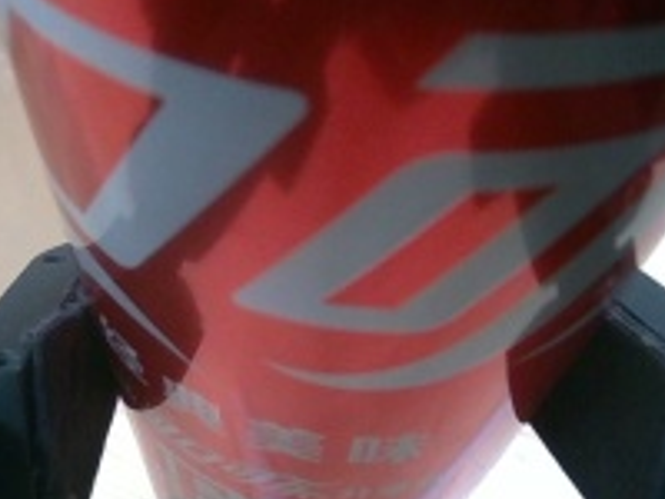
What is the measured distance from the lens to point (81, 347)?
8.1 centimetres

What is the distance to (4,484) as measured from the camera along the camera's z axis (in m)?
0.068

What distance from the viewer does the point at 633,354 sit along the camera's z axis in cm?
7.8

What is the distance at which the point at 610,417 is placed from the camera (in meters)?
0.083

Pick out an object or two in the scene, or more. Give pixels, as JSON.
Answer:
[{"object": "red cylindrical metal can", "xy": [380, 167]}]

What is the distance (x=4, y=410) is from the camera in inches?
2.60

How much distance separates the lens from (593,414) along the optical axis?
8.6 centimetres

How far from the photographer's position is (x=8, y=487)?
69mm
